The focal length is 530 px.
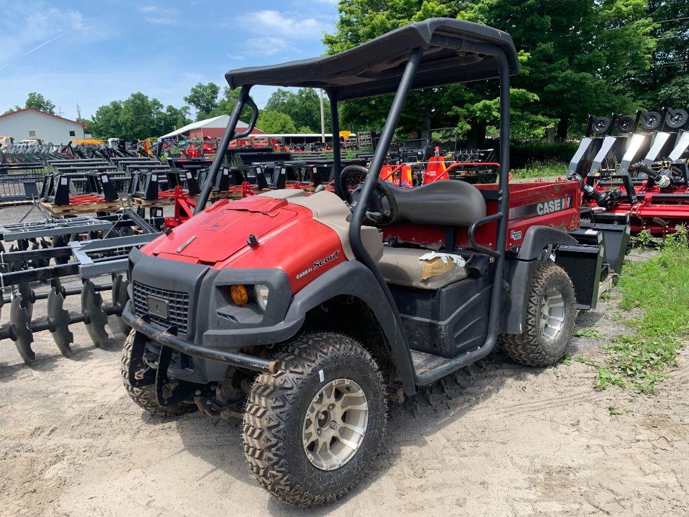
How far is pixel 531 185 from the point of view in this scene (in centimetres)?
432

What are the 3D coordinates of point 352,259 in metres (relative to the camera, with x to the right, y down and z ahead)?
(0.04, 0.01, 2.66)

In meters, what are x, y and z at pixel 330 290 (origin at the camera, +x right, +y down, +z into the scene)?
(-0.07, 0.15, 2.47)

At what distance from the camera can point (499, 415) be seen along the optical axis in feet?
11.4

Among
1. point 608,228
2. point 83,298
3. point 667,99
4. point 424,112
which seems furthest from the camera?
point 667,99

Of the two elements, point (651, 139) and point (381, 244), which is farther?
point (651, 139)

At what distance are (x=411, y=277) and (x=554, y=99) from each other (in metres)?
23.2

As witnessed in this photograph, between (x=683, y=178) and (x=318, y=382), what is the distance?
903cm

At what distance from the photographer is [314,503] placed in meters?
2.56

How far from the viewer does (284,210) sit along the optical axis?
2.91 meters

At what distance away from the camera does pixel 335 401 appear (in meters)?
2.67

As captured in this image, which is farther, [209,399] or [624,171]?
[624,171]

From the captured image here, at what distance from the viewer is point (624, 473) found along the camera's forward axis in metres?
2.85

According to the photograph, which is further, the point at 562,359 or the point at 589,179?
the point at 589,179

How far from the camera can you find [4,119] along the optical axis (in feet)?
257

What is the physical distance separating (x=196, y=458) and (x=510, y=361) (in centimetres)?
251

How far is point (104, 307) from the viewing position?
5.36 m

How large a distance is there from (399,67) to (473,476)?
94.7 inches

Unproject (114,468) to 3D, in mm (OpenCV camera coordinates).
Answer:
(-1305, 1191, 3035)

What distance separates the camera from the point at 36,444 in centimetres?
328

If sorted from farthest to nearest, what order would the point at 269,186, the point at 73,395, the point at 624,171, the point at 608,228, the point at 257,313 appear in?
the point at 269,186 → the point at 624,171 → the point at 608,228 → the point at 73,395 → the point at 257,313

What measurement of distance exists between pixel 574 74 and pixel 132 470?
77.5ft

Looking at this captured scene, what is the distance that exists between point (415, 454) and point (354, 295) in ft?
3.67
